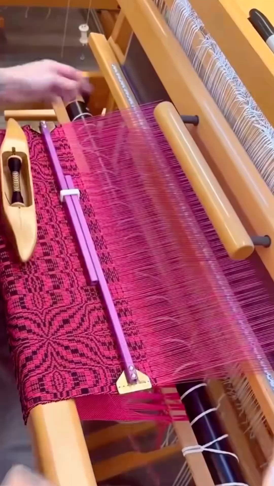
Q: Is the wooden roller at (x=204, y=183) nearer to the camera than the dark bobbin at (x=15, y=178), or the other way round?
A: The wooden roller is nearer the lens.
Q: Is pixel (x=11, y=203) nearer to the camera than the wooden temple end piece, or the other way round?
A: The wooden temple end piece is nearer the lens.
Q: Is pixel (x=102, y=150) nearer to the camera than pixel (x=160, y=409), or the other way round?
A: Pixel (x=160, y=409) is nearer the lens.
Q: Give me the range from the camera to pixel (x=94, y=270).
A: Estimated at 1.27 m.
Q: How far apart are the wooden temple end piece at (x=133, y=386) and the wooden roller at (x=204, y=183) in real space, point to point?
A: Around 0.31 m.
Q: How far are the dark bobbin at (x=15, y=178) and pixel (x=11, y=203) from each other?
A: Straight line: 0.06 m.
